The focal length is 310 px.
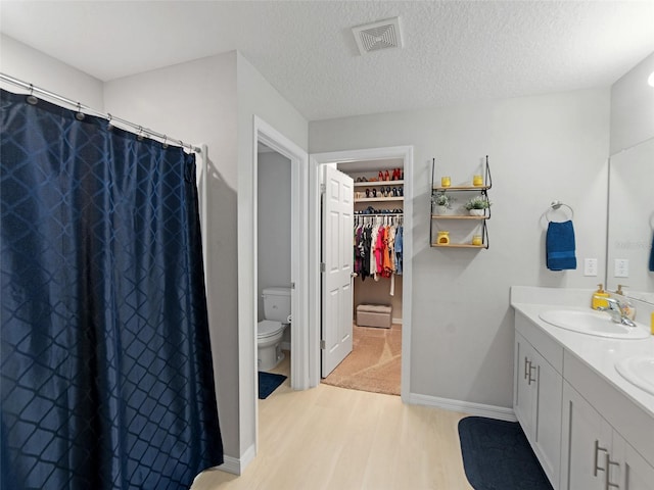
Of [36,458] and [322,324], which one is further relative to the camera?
[322,324]

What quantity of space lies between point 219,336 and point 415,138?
205 cm

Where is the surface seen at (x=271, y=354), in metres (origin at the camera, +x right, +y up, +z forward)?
(-0.58, -1.14, 3.20)

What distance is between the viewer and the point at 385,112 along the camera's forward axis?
8.34ft

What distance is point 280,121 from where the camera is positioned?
224 cm

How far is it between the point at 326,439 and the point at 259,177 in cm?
286

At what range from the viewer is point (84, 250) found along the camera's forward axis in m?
1.25

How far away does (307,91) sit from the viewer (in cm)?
220

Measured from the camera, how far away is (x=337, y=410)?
2.45m

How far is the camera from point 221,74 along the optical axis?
1.76 metres

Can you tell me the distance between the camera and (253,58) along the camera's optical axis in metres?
1.81

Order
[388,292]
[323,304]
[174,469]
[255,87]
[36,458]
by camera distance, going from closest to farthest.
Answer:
[36,458] → [174,469] → [255,87] → [323,304] → [388,292]

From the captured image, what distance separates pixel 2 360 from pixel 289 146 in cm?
194

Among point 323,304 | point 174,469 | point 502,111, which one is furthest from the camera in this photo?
point 323,304

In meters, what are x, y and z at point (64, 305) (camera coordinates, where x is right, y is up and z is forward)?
(-1.00, -0.23, 1.18)

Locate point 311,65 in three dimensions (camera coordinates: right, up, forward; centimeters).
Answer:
(-10, 109, 187)

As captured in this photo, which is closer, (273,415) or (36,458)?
(36,458)

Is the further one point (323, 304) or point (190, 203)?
point (323, 304)

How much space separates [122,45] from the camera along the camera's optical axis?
5.56 feet

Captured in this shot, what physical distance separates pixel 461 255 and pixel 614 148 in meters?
1.18

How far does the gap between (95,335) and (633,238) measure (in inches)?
114

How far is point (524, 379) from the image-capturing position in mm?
2023

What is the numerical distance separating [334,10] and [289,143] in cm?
105
